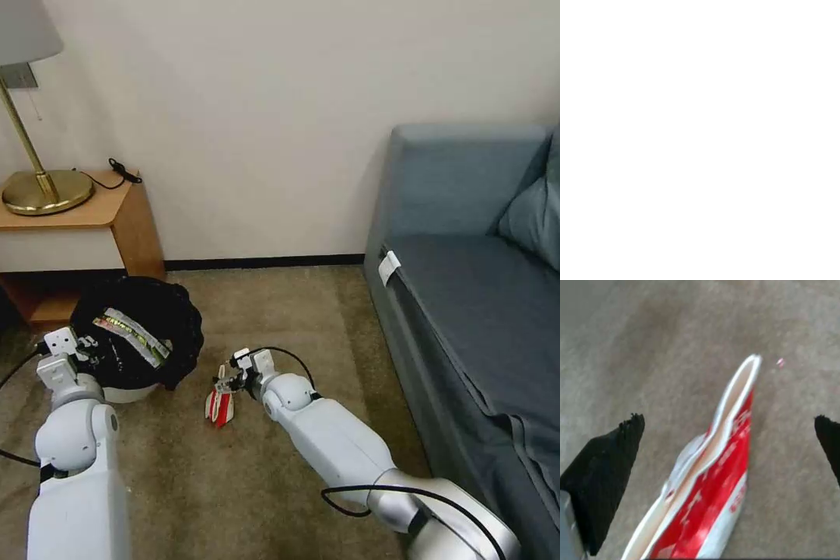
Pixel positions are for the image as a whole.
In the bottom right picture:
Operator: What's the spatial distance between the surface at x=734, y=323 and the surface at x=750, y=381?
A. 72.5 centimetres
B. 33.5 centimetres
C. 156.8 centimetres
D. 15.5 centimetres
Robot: D
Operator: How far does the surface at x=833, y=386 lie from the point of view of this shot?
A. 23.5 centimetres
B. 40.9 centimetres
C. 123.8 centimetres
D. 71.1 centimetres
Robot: A
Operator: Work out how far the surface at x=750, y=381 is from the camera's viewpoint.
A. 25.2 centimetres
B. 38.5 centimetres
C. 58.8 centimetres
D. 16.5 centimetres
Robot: D
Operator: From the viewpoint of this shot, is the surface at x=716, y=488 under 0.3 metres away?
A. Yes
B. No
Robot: A
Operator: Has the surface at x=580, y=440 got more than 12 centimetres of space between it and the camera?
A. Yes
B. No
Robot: A
